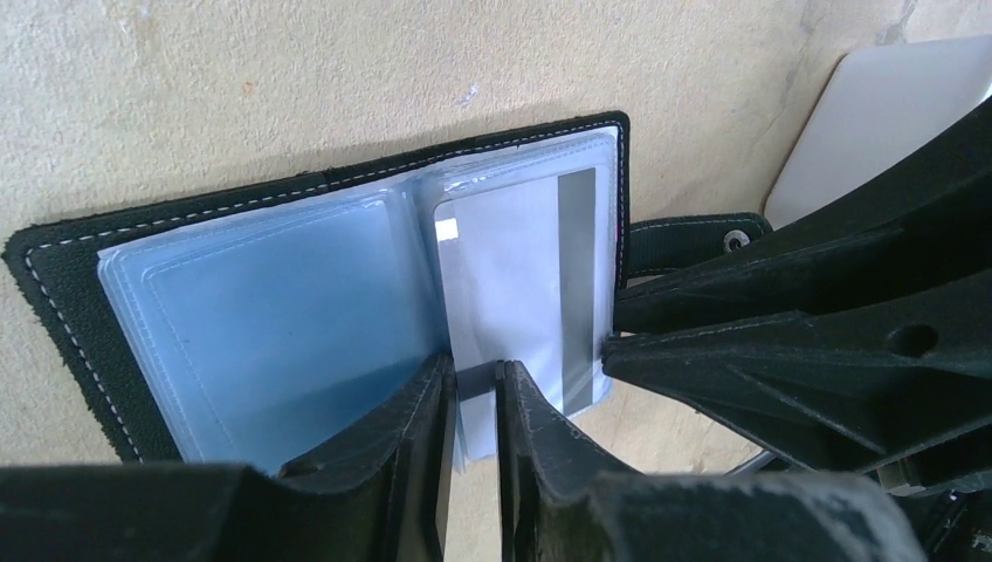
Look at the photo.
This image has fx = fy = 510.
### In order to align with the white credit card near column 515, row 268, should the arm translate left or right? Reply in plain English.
In this image, the white credit card near column 515, row 268 sits on the gripper's right.

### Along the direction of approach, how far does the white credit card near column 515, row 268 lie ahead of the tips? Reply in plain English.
The approach depth from the fingertips to the white credit card near column 515, row 268 is about 1.7 centimeters.

